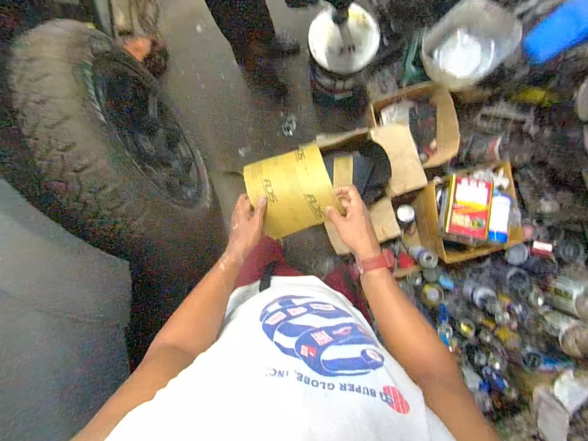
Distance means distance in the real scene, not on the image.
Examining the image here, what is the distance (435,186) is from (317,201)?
0.857 meters

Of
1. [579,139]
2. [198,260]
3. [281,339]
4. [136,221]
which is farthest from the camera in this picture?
[579,139]

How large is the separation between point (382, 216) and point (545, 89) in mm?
861

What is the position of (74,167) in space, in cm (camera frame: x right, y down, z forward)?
(-54.7, -13.2, 67.8)

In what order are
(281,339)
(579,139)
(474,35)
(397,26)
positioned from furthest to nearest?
(397,26)
(474,35)
(579,139)
(281,339)

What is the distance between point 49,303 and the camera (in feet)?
1.753

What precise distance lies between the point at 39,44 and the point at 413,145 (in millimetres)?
1303

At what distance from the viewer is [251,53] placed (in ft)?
3.729

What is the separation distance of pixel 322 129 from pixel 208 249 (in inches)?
33.05

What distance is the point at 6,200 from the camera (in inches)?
18.68

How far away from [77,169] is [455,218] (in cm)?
126.4

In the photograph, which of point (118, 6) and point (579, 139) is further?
point (118, 6)

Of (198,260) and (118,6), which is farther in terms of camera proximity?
(118,6)

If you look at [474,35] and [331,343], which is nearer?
[331,343]

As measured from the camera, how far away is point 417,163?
1216 mm

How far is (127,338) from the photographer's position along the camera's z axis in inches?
25.32

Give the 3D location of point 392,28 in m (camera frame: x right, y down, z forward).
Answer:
(0.489, -0.958, 1.358)

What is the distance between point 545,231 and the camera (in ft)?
4.340

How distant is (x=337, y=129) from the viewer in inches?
54.51

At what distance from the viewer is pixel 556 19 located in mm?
1081

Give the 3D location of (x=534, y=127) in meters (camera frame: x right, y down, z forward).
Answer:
(1.089, -0.421, 1.236)

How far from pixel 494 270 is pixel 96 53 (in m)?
1.807

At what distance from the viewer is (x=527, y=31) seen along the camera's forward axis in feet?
3.859
